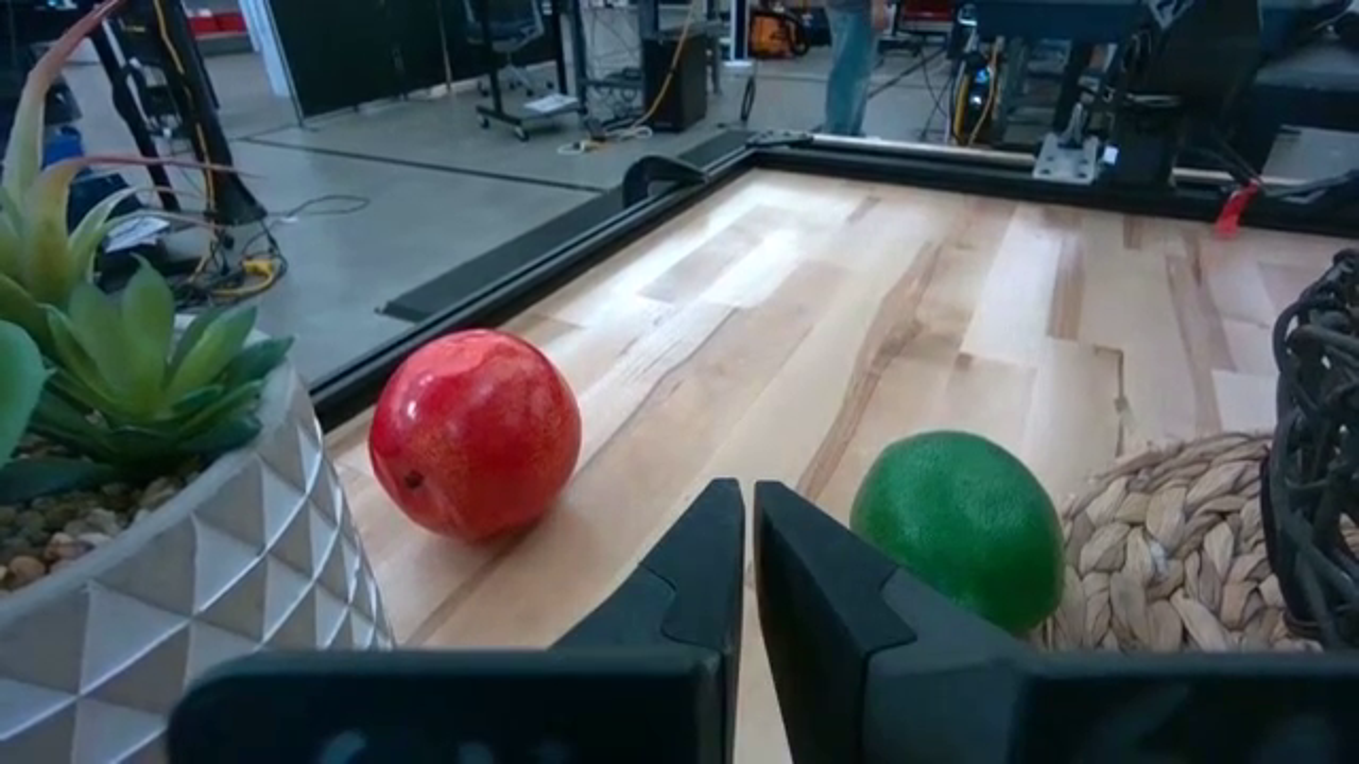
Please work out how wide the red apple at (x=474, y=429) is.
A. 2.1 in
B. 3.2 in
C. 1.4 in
B

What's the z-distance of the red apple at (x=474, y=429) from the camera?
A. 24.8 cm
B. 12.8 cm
A

